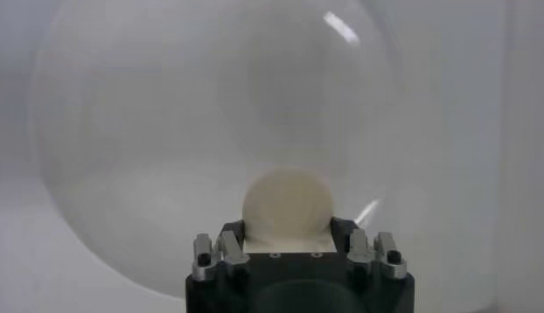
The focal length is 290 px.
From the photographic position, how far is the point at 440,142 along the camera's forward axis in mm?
323

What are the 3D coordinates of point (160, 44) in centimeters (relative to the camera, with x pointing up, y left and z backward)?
(9.4, 9.3, -24.2)

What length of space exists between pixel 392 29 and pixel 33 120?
0.329 m

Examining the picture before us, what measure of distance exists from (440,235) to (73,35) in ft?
1.356

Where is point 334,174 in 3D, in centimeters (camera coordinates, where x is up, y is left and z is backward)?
(-1.8, -6.3, -29.0)

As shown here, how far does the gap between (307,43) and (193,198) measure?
6.96 inches

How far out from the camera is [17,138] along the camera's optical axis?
233 mm

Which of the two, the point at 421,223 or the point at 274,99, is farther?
the point at 421,223

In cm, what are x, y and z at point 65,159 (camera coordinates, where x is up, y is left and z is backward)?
(-0.2, 16.3, -22.8)

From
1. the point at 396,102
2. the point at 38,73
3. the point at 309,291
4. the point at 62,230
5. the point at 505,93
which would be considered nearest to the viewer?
the point at 309,291

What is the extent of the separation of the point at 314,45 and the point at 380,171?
141mm

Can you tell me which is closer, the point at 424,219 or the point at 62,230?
the point at 62,230

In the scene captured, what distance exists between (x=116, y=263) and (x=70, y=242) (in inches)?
1.89

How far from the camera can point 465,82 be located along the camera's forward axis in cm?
32.2

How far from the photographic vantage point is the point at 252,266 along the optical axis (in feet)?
0.504

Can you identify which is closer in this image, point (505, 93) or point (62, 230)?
point (62, 230)

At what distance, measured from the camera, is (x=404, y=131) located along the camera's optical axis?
0.310 meters

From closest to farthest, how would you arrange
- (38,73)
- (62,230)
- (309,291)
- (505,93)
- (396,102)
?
(309,291), (38,73), (62,230), (396,102), (505,93)

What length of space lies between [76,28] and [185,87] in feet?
0.285

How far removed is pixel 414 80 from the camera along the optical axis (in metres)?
0.307

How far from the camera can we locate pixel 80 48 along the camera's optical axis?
220mm

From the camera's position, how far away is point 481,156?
339 millimetres

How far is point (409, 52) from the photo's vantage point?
0.991ft
